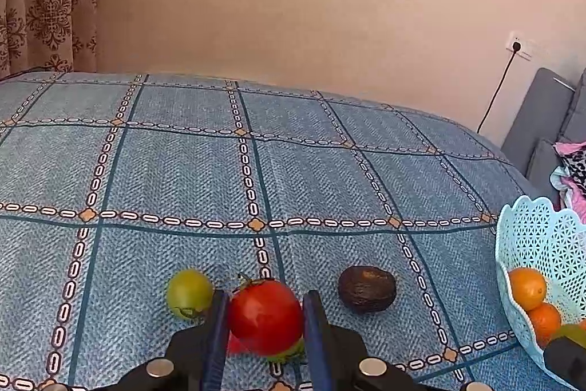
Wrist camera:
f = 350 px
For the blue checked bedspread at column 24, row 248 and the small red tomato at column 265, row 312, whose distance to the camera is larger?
the blue checked bedspread

